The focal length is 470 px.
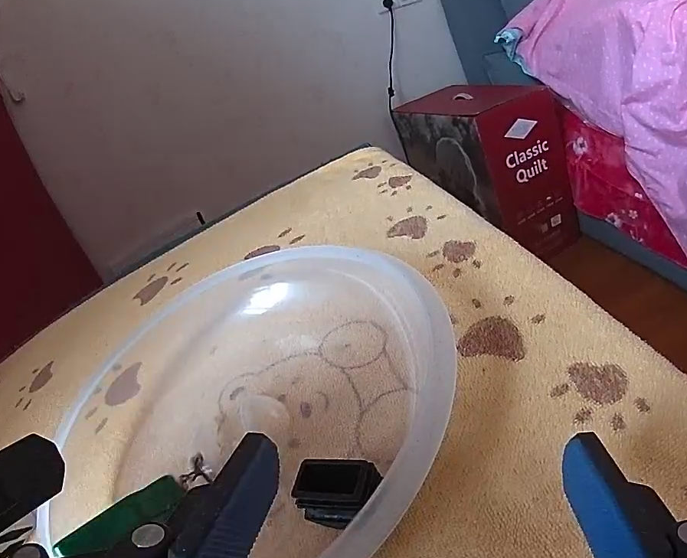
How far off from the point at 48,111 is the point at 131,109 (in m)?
0.321

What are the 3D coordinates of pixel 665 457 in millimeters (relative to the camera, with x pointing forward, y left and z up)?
(120, -104, -58)

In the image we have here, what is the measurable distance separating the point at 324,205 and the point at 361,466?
0.955 ft

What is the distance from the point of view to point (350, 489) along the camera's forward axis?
14.1cm

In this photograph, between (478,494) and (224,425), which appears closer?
(478,494)

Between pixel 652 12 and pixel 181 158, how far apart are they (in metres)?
1.450

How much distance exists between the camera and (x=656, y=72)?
2.561 ft

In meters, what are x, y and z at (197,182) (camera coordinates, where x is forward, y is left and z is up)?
(1.579, 0.517, 0.337)

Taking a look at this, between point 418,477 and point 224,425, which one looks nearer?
point 418,477

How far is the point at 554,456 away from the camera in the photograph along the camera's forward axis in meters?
0.142

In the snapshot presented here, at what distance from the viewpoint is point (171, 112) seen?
1466 mm

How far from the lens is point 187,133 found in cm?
150.7

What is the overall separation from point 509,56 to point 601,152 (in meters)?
0.472

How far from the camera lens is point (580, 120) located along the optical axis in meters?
1.166

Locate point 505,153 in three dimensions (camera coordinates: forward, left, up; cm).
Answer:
(118.4, -42.2, 34.3)

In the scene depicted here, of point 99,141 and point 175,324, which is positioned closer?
point 175,324

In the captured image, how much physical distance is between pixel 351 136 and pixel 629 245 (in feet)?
3.244

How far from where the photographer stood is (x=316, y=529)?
0.157 metres

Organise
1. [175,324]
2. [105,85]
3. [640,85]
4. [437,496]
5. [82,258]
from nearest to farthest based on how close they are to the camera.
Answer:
[437,496]
[175,324]
[640,85]
[105,85]
[82,258]

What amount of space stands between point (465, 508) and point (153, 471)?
164 millimetres

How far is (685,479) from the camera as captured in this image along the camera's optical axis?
0.363ft

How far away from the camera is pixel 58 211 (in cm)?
145.8

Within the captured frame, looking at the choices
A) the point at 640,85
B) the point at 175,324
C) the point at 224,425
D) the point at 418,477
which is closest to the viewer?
the point at 418,477
